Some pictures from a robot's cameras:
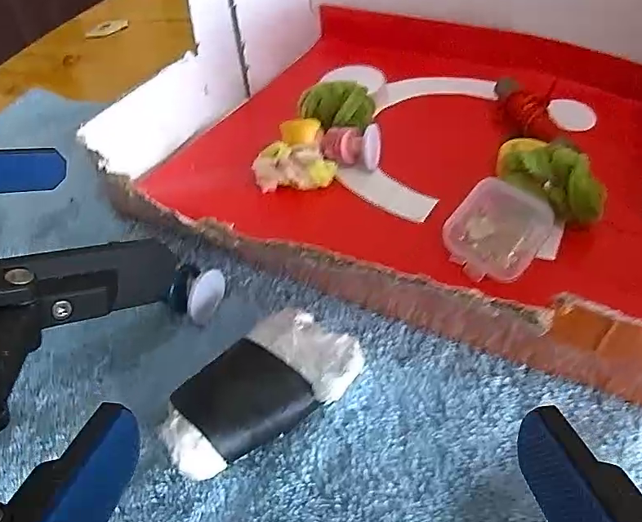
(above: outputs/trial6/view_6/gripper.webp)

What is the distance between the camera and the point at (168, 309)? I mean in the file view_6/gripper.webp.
19.2 cm
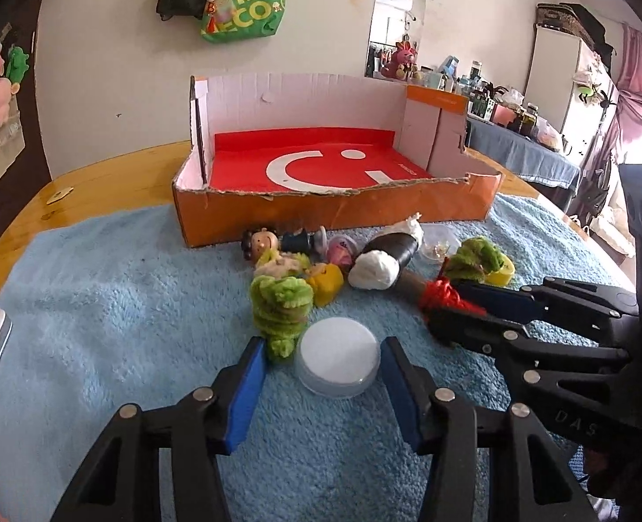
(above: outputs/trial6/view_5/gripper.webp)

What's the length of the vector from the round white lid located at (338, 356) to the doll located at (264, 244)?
8.1 cm
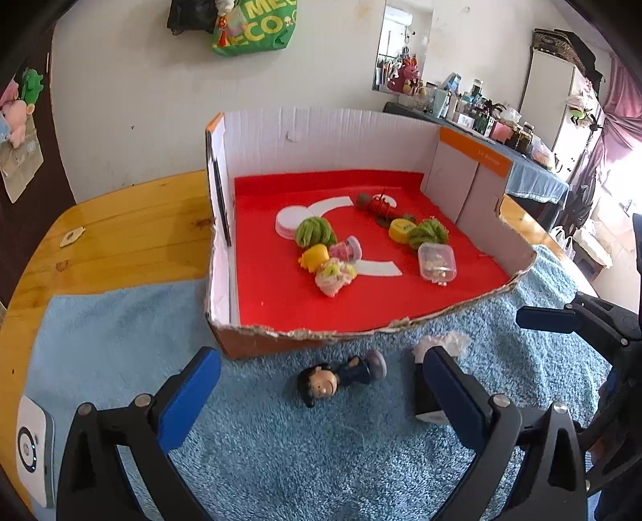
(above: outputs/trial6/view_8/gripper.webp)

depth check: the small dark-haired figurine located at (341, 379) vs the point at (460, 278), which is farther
the point at (460, 278)
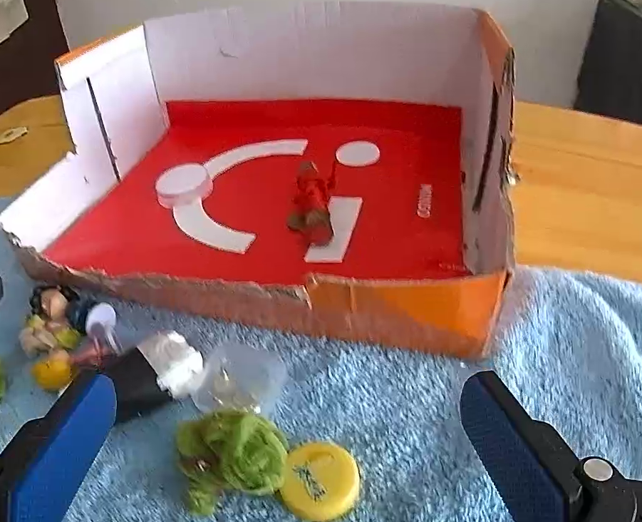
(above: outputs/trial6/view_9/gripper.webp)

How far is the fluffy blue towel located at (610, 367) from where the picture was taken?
17.0 cm
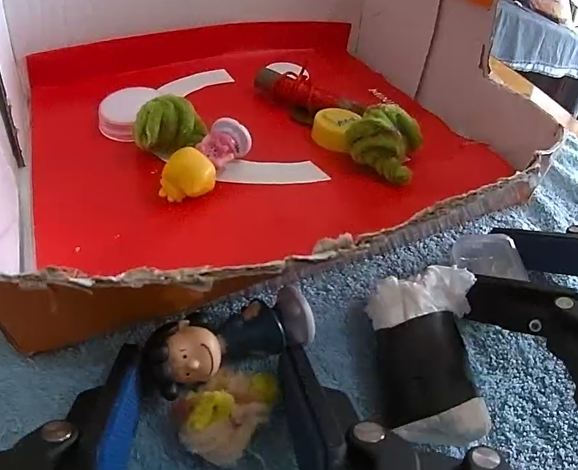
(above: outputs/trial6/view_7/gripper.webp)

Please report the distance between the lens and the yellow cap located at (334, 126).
21.2 cm
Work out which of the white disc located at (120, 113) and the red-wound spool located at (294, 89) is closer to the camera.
the white disc
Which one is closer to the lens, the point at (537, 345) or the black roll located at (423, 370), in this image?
the black roll located at (423, 370)
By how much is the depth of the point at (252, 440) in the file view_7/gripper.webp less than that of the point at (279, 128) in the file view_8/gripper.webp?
12.1 cm
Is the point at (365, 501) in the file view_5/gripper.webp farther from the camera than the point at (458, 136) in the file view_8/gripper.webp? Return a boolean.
false
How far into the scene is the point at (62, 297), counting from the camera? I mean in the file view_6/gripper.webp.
10.6 cm
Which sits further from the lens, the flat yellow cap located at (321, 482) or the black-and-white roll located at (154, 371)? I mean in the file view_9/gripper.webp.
the black-and-white roll
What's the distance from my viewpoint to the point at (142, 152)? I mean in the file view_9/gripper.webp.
34.3 cm
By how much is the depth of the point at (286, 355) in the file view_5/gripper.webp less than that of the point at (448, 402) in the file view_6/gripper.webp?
3.7 cm
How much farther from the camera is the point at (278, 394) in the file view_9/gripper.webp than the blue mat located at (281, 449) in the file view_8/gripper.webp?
6.7 cm
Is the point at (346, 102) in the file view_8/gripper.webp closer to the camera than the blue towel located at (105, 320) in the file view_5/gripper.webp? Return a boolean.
false
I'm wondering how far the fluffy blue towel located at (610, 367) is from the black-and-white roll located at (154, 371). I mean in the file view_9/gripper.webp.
20.6 cm
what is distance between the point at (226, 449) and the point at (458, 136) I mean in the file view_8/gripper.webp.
37.4 cm
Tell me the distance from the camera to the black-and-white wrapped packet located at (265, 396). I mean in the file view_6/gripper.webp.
14.3 cm
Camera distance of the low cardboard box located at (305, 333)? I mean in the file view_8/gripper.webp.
11.5 cm
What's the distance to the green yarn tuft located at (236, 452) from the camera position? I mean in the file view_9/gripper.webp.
13.4 cm
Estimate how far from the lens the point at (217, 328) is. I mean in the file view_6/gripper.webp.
18.3 cm
